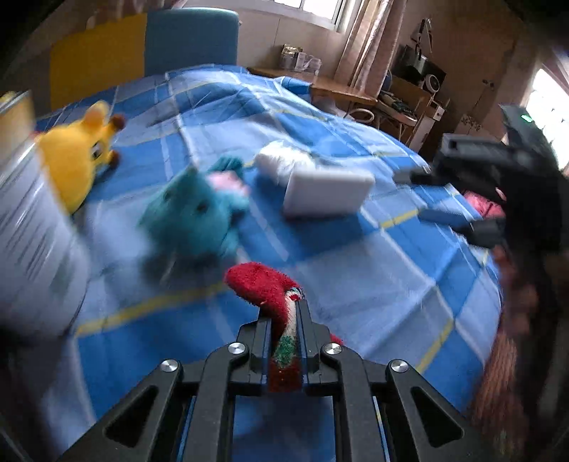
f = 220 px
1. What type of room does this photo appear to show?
Bedroom
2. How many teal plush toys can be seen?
Just one.
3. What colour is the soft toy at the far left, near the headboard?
The soft toy is yellow.
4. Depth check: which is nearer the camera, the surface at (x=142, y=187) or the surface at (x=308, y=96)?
the surface at (x=142, y=187)
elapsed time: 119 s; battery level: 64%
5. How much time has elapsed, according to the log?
The elapsed time is 119 seconds.
